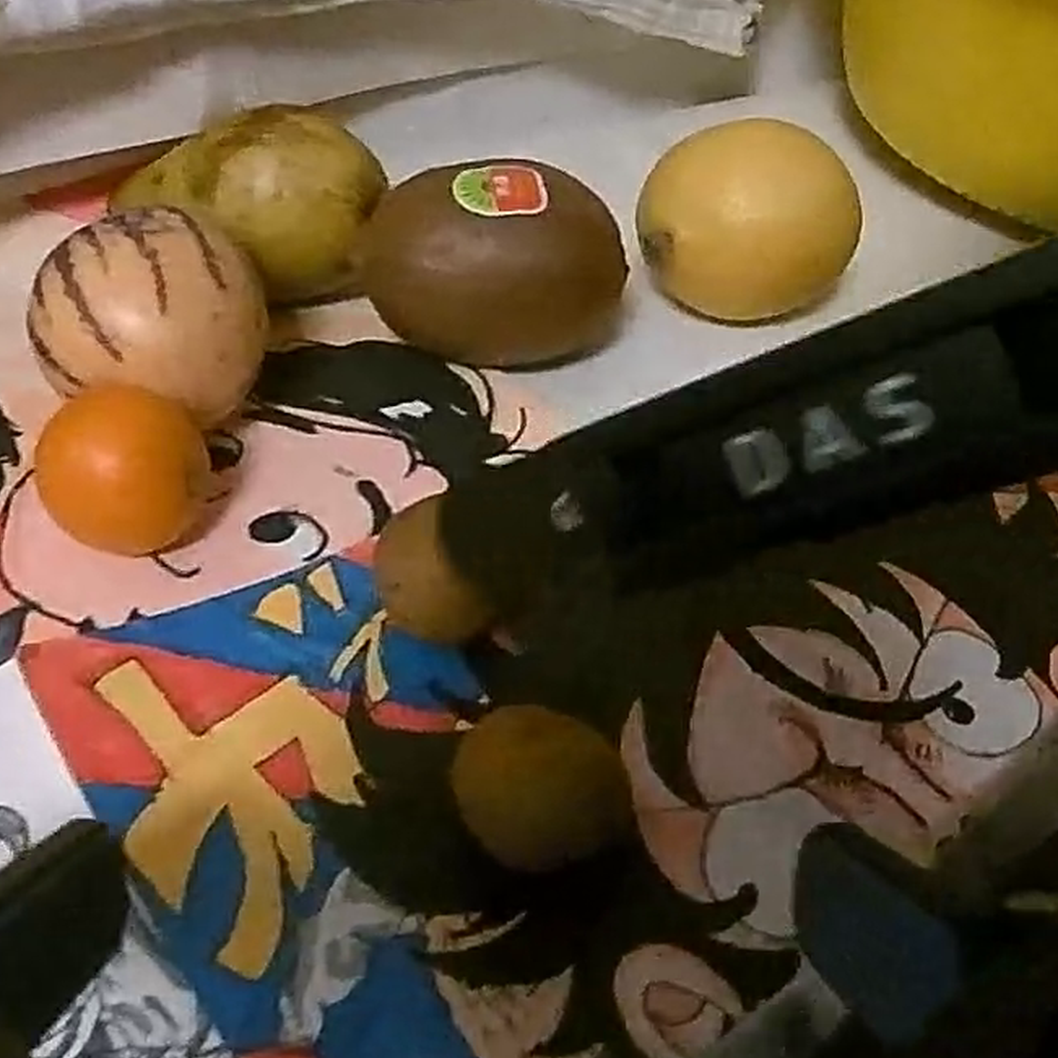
To fit around the small orange at [117, 455], the fingers should spread 3.6 centimeters.
The kiwi at [496, 265] sits 26.8 centimeters from the camera.
The small orange at [117, 455] appears at a camera distance of 22.8 centimeters.
The span of the kiwi at [496, 265] from edge to edge is 6.4 centimeters.
Seen from the camera, the striped round fruit at [143, 294] lies at a depth of 24.1 centimeters.
